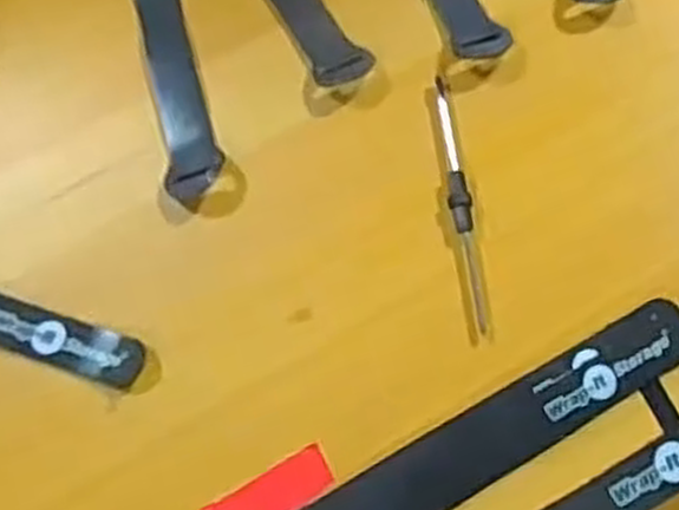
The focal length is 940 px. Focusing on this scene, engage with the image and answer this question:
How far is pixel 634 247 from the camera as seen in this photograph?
389mm

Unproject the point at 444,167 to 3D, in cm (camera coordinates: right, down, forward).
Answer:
(4.5, -3.8, 40.6)

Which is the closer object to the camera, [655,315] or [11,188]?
[655,315]

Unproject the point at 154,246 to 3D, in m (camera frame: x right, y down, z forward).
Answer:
(-0.076, -0.005, 0.422)

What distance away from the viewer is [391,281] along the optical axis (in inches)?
15.72

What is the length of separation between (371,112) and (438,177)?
0.142ft

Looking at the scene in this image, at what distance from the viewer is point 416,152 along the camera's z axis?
16.19 inches

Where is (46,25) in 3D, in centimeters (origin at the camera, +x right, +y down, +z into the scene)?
(-13.4, -10.8, 46.3)

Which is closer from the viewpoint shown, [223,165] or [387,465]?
[387,465]

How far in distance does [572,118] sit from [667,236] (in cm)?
6.8

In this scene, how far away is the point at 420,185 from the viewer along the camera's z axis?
40.7cm

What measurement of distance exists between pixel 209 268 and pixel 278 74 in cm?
9.2

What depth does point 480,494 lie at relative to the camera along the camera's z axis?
372mm

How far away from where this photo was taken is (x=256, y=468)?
0.389 metres

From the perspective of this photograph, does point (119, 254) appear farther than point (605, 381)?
Yes

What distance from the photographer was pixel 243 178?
421 mm

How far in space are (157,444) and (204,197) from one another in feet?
0.325

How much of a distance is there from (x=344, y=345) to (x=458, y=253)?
0.194ft

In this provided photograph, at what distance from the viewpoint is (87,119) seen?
44.6cm

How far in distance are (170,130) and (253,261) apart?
74 millimetres

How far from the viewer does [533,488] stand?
368 millimetres
